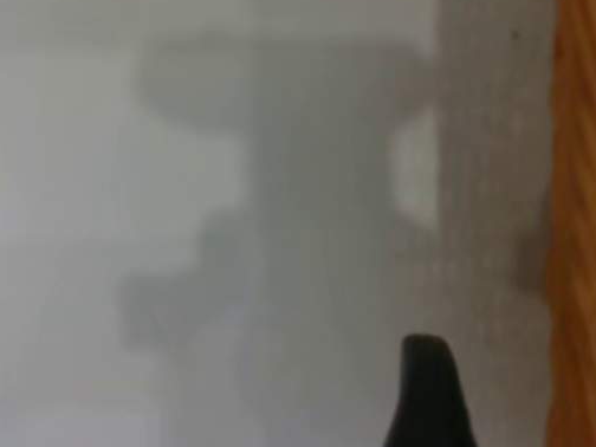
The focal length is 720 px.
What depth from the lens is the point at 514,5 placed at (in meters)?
0.240

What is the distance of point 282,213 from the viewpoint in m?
0.244

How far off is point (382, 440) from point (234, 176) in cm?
10.4

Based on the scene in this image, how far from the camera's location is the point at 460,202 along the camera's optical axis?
0.245 metres

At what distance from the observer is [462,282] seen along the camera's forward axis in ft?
0.812

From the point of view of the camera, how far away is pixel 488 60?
24.1 centimetres

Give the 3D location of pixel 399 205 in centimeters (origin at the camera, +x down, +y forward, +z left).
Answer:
(-0.6, 24.5, -3.4)

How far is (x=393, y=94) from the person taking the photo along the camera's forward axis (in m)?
0.241

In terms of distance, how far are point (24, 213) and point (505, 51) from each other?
0.550ft

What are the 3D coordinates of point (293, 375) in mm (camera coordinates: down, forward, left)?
(52, 249, 1)

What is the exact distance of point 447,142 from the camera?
0.798ft

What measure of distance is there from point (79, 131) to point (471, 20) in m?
0.134

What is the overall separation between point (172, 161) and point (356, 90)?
6.6 centimetres

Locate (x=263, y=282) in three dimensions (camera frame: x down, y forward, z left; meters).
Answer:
(0.020, 0.246, 0.012)

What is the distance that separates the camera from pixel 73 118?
239 millimetres

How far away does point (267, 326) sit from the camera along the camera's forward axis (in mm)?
247

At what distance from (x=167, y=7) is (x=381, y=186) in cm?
9.1

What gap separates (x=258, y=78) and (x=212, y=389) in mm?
106
